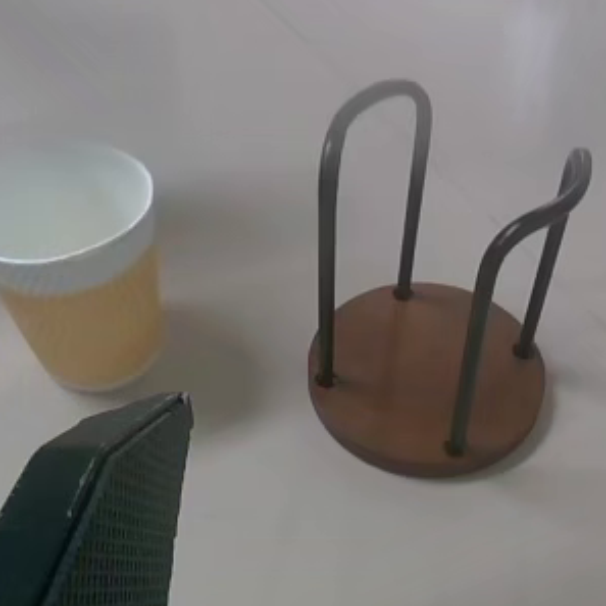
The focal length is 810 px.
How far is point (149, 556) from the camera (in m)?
0.086
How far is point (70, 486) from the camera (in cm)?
7.2
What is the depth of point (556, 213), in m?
0.284
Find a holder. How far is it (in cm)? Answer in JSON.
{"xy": [411, 337], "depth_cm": 36.8}
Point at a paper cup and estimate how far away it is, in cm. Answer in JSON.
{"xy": [54, 219], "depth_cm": 33.0}
